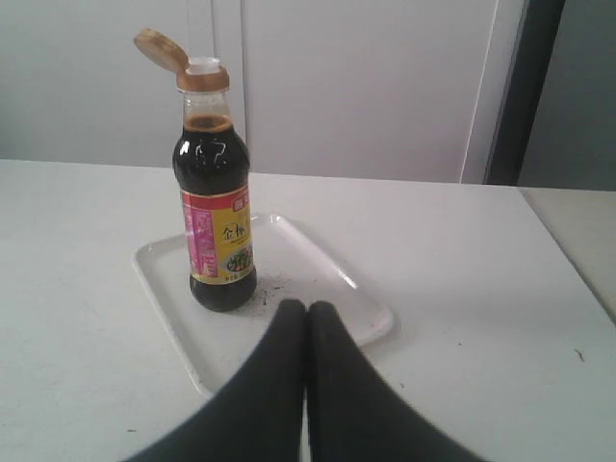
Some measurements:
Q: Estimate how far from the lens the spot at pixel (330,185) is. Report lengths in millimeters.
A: About 729 mm
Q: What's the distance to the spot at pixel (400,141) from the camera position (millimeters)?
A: About 1175 mm
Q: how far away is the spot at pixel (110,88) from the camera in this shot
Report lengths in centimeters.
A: About 119.2 cm
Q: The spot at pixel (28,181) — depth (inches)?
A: About 28.6 in
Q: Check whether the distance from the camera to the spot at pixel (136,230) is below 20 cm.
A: No
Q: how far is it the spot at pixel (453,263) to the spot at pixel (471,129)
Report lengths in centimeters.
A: About 69.1 cm
